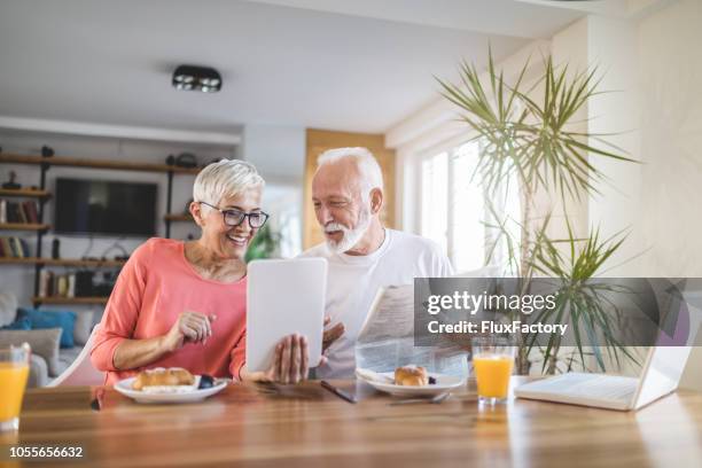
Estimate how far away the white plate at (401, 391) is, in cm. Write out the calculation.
Edge pixels: (357, 379), (464, 384)
Real size ≈ 22.8 cm
Size in the image = √((464 − 357)² + (384 − 379)²) = 107 px
Focal length ≈ 590 px
Distance from the camera = focal length × real size ÷ size in the image = 590 × 22.8 ÷ 107 = 125.7 cm
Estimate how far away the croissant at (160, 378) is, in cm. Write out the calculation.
Edge pixels: (133, 380), (195, 376)
Real size ≈ 12.6 cm
Size in the image = √((195 − 133)² + (380 − 376)²) = 62 px
Distance from the camera = focal length × real size ÷ size in the image = 590 × 12.6 ÷ 62 = 119.9 cm
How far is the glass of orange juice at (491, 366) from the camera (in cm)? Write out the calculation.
Edge pixels: (492, 336), (492, 404)
Real size ≈ 14.1 cm
Size in the image = 404 − 336 = 68 px
Distance from the camera = focal length × real size ÷ size in the image = 590 × 14.1 ÷ 68 = 122.3 cm
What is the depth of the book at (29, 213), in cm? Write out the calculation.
Edge pixels: (28, 199), (31, 223)
Real size ≈ 25.9 cm
Size in the image = √((31 − 28)² + (223 − 199)²) = 24 px
Distance from the camera = focal length × real size ÷ size in the image = 590 × 25.9 ÷ 24 = 636.7 cm
